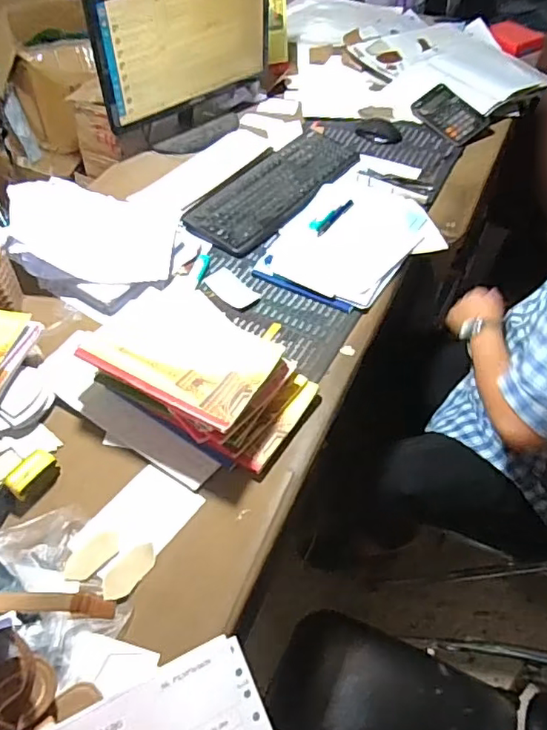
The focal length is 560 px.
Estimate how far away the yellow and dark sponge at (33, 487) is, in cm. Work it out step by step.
Edge pixels: (58, 464), (11, 511)
True size ~ 9.1 cm
Size in the image = sqrt((58 - 11)**2 + (511 - 464)**2) = 66 px
Distance = focal length * true size / size in the image = 560 * 9.1 / 66 = 77.2 cm
